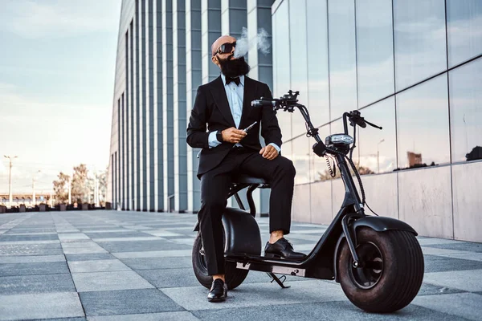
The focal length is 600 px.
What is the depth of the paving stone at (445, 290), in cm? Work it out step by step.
Endpoints: (417, 295), (466, 291)
True size ≈ 36.2 cm
Apparent size = √((466 − 417)² + (295 − 291)²) = 49 px
Distance from the camera = focal length × true size / apparent size = 600 × 36.2 / 49 = 443.3 cm
